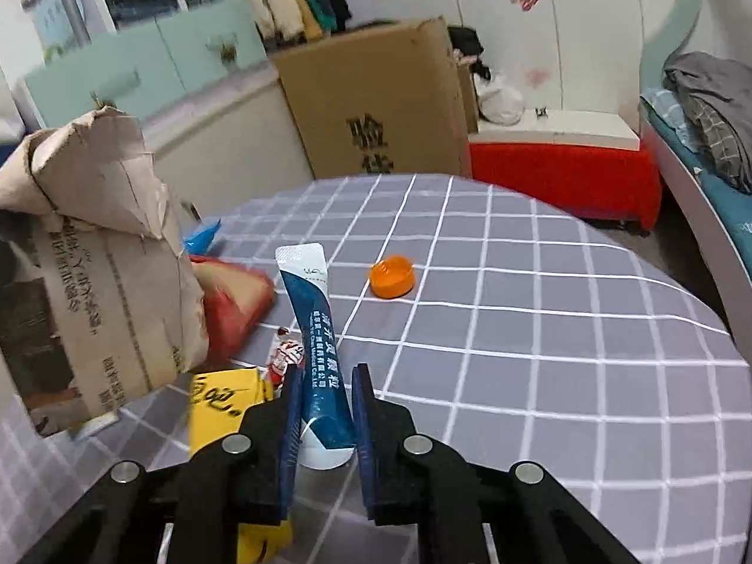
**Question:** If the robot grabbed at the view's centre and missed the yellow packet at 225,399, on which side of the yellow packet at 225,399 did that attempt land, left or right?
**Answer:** right

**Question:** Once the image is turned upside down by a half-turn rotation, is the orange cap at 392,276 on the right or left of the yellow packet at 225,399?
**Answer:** left

